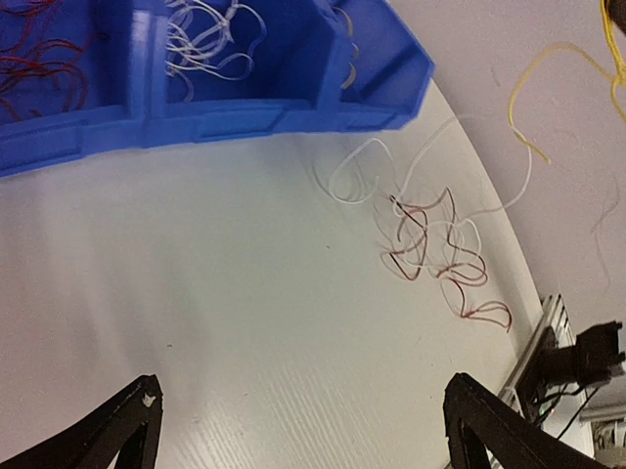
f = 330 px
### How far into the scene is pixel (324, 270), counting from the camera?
0.284 metres.

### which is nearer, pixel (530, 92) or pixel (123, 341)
Pixel (123, 341).

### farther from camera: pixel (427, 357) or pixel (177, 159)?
Pixel (427, 357).

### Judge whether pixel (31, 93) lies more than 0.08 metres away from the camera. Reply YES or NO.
YES.

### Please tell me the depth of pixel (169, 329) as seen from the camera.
0.201 metres.

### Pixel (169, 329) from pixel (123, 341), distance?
0.032 metres.

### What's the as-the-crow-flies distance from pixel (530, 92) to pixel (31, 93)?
0.720 metres.

